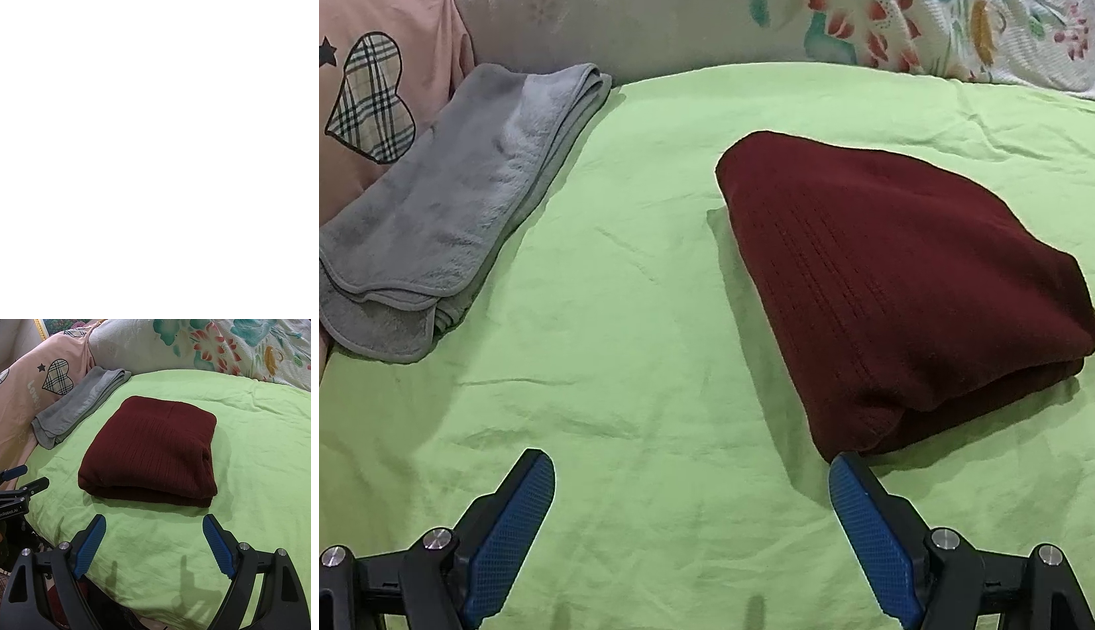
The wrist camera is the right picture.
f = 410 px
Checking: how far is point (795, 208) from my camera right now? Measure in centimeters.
around 24.5 cm
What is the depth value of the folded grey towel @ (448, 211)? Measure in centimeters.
around 36.9 cm
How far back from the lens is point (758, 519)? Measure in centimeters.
around 19.0 cm
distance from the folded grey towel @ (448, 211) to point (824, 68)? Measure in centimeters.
around 54.4 cm
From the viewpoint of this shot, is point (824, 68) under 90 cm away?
yes
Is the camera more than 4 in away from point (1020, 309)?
yes
